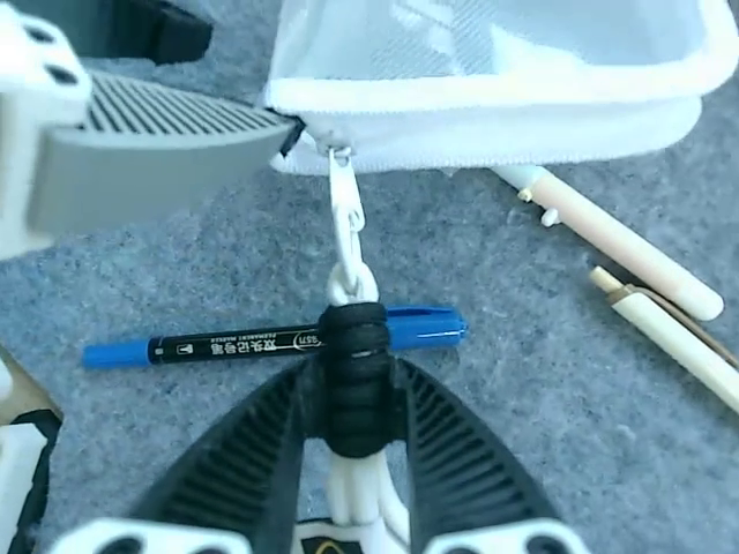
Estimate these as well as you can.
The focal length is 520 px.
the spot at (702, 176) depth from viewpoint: 20 centimeters.
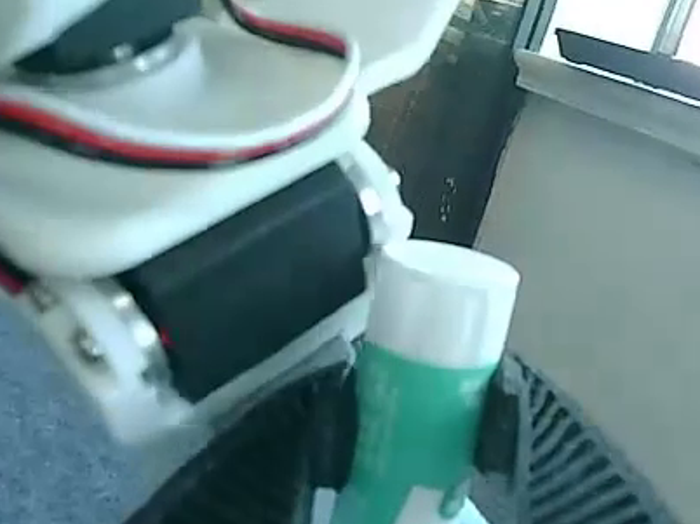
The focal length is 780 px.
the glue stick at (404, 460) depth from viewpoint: 12 centimeters.
